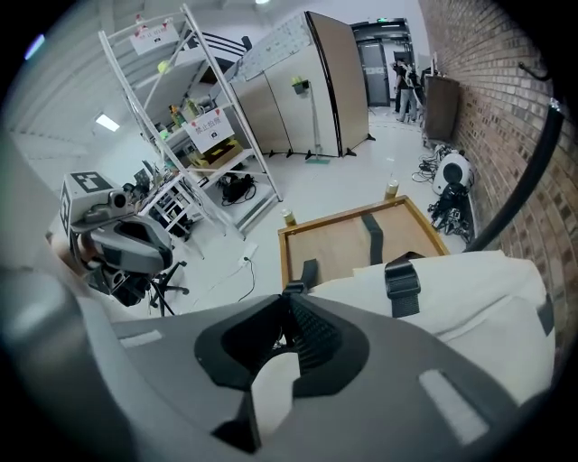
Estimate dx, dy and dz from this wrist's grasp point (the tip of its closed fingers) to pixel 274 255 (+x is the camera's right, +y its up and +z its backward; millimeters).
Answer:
(-100, -164, -955)

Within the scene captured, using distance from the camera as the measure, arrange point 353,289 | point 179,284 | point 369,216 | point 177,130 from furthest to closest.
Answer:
point 179,284, point 177,130, point 369,216, point 353,289

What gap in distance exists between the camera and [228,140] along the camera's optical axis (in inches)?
39.73

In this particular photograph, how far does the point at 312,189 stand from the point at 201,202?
1450mm

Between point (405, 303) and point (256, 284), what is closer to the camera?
point (405, 303)

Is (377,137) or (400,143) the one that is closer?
(400,143)

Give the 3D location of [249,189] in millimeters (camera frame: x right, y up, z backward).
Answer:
(-430, 437, -1484)

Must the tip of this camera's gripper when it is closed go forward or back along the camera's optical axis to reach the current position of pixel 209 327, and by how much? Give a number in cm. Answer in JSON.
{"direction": "back", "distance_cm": 5.5}

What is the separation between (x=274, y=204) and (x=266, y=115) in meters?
1.684

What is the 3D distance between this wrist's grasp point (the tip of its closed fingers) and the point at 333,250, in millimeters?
162

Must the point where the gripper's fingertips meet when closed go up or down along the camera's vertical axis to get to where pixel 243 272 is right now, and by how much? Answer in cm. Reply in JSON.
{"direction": "down", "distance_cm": 30.8}

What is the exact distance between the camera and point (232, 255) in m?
1.200

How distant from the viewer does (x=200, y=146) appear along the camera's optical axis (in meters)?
0.717

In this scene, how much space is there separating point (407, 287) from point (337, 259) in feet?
0.447

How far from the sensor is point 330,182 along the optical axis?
143.9 cm

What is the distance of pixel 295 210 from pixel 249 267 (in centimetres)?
67.3

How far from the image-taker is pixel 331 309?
2.96 inches

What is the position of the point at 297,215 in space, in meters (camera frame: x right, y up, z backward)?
(0.092, 0.124, -1.266)

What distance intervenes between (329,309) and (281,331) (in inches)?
2.23

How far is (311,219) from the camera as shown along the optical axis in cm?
118.5

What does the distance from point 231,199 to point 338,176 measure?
4.071 feet

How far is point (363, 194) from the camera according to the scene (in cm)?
118.8

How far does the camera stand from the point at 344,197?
4.066 ft

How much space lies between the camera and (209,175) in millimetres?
979

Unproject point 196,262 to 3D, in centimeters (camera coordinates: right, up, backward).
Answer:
(-100.0, -37.1, -131.2)

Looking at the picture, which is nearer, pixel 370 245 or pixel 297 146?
pixel 370 245

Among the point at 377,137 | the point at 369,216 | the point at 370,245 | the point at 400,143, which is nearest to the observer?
the point at 370,245
